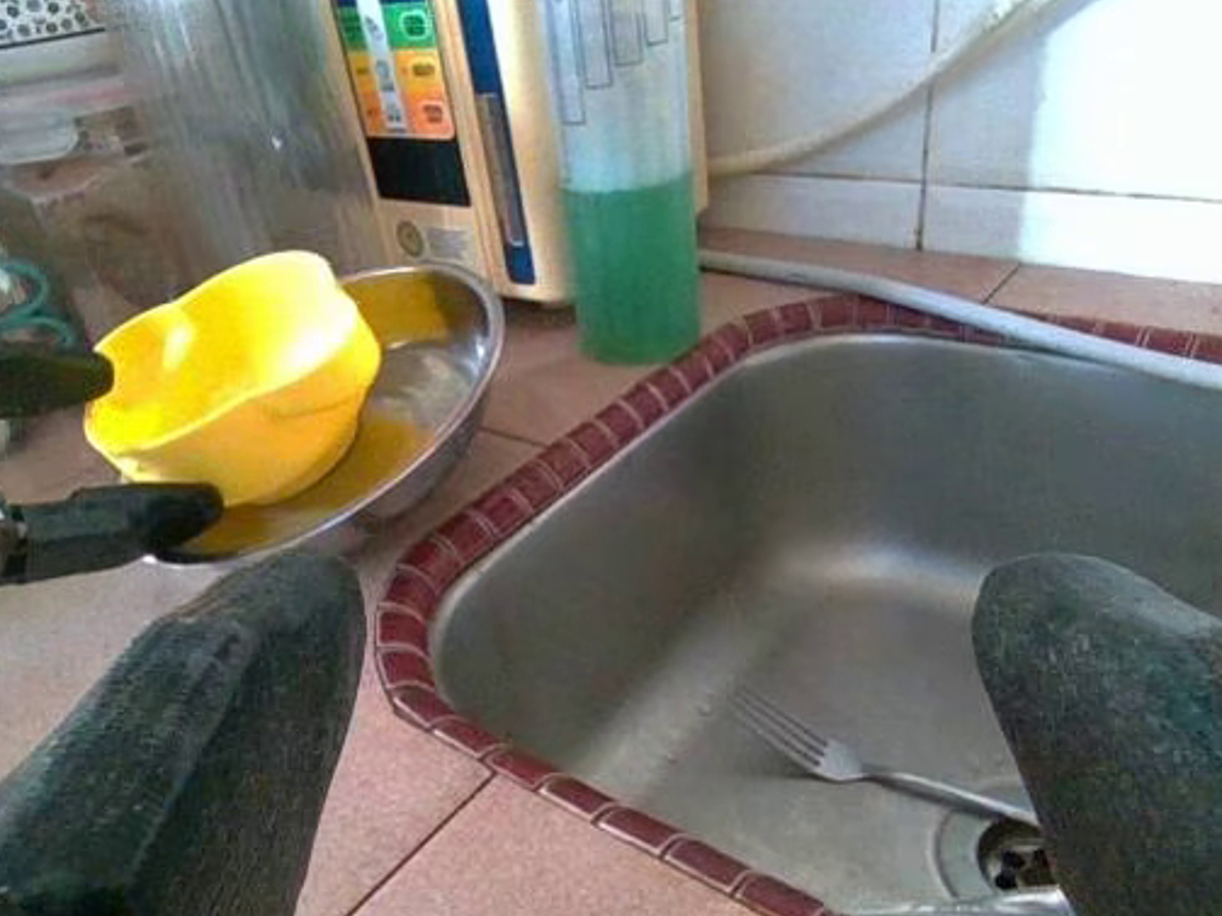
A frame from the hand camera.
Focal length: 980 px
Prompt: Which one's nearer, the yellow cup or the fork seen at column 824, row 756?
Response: The yellow cup

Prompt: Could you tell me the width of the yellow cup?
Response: About 3.9 inches

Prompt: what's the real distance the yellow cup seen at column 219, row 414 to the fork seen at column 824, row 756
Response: About 12.1 inches

